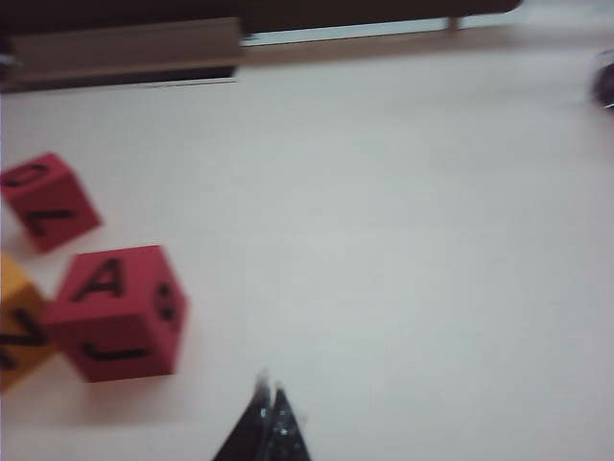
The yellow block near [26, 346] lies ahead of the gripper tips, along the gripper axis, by eleven centimetres.
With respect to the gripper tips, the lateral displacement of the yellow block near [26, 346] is fifteen centimetres left.
